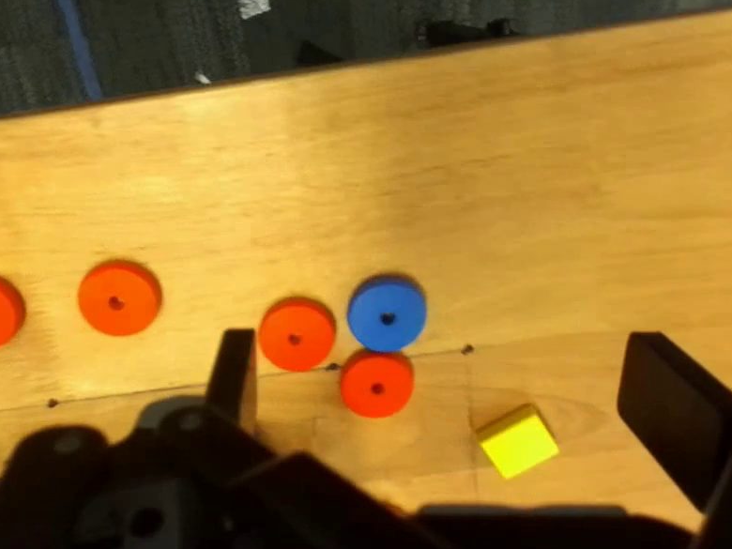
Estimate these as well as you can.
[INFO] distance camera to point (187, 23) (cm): 112.6
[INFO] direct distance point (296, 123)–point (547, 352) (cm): 17.1
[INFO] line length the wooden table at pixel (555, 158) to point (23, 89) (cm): 110.2
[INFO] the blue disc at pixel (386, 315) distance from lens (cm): 33.7
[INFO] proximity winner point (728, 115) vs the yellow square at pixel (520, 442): point (728, 115)
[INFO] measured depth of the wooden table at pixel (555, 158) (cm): 31.5
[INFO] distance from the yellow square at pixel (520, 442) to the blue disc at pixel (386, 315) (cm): 10.1
